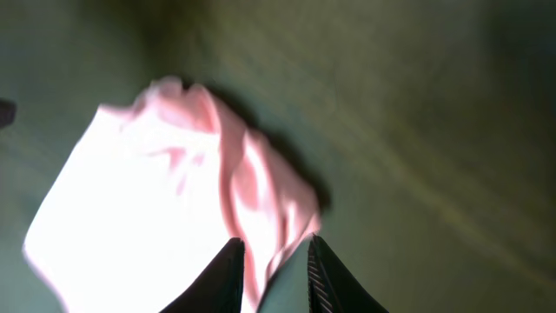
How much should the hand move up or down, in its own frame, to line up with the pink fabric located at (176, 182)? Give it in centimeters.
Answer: 4.7 cm down
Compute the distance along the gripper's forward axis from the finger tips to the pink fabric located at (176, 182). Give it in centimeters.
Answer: 13.2 cm
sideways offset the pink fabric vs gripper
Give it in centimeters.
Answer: 8.3 cm left
